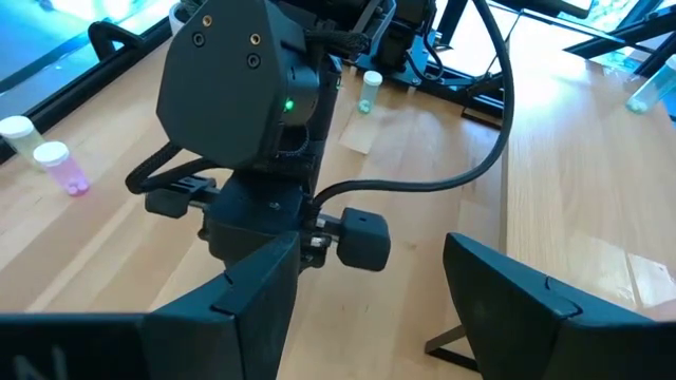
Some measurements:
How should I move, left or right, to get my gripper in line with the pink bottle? Left
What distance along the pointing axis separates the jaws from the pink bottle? 228 millimeters
